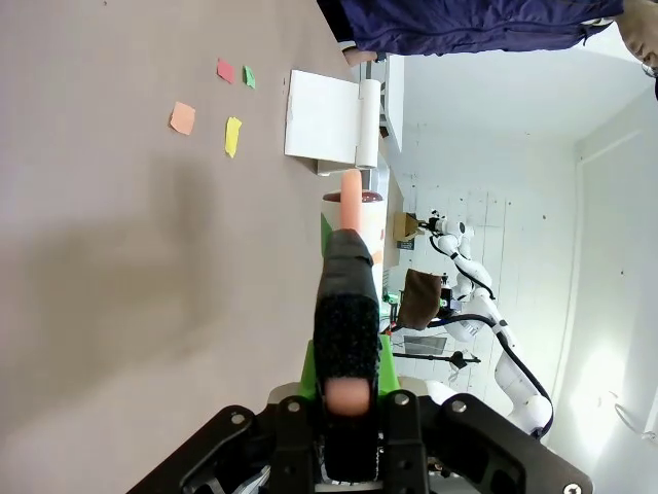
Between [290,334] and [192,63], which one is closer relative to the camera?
[192,63]

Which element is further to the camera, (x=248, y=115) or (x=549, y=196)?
(x=549, y=196)

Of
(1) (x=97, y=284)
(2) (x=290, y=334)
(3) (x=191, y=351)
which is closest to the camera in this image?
(1) (x=97, y=284)

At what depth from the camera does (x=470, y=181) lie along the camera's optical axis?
4.135 metres

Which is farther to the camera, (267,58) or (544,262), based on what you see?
(544,262)

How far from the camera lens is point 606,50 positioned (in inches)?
64.46

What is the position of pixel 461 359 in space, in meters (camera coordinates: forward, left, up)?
(2.696, -0.959, -0.720)

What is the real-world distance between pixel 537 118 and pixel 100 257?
404.1cm

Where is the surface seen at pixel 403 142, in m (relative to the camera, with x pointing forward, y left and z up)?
(4.371, -0.827, 1.526)

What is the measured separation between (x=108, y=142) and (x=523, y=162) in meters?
4.514

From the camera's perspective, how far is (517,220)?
396.6 cm

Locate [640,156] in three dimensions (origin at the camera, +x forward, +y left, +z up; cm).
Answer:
(219.6, -244.3, 87.8)

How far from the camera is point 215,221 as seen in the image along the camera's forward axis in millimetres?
276

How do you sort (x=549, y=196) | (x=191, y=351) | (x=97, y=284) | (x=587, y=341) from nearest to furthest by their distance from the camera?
(x=97, y=284) < (x=191, y=351) < (x=587, y=341) < (x=549, y=196)

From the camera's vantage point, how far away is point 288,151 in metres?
0.393

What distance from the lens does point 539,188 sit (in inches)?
150.99

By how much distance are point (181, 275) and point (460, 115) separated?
411.7 centimetres

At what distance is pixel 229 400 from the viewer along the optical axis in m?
0.314

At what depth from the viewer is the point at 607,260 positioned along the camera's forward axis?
9.412 ft

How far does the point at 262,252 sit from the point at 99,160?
0.214 metres

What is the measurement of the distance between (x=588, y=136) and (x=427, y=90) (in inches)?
72.76

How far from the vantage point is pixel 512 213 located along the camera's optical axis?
13.051 feet

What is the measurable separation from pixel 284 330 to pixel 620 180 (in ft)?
11.372
